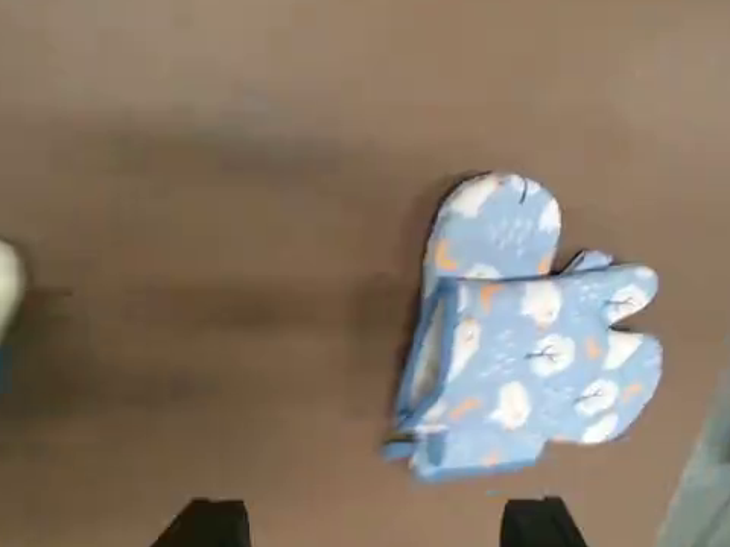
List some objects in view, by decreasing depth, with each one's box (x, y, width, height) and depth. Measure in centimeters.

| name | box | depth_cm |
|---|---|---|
| teal and white object | [385, 175, 277, 307] | 47.2 |
| blue oven mitt | [383, 173, 277, 307] | 42.7 |

